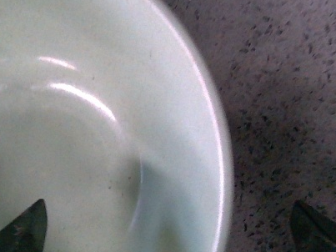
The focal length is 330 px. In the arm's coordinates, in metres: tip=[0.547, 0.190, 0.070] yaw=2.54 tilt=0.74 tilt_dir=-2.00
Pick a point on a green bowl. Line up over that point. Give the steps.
Green bowl: at (36, 139)
Where the gripper would land: (162, 208)
Error right in the image ≈ -0.054 m
Error up in the image ≈ 0.027 m
Image right, in the arm's axes = (cos(yaw), sin(yaw)) = (cos(2.54), sin(2.54)) = (-0.824, 0.566)
Image up, in the arm's axes = (-sin(yaw), cos(yaw)) = (-0.566, -0.824)
Move = error right × image right + error up × image up = -0.054 × (-0.824, 0.566) + 0.027 × (-0.566, -0.824) = (0.029, -0.053) m
Target = tip + move = (0.547, 0.190) + (0.029, -0.053) = (0.576, 0.137) m
Distance to move = √(0.029² + (-0.053)²) = 0.060 m
Lined up before the move (within 0.02 m)? 0.060 ≥ 0.02, so no
